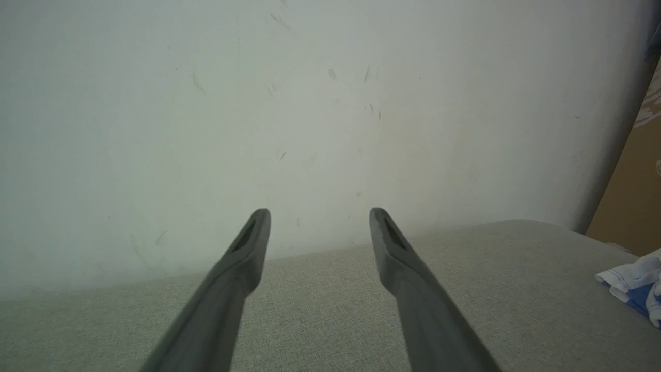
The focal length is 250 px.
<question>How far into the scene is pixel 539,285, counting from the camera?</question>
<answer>11.8 in</answer>
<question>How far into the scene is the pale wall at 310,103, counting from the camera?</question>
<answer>16.7 in</answer>
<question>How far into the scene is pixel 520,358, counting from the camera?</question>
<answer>8.0 in</answer>
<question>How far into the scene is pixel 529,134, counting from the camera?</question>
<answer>25.2 in</answer>
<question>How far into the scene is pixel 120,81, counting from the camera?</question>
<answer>12.8 in</answer>
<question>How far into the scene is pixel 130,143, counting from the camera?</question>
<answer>13.8 in</answer>
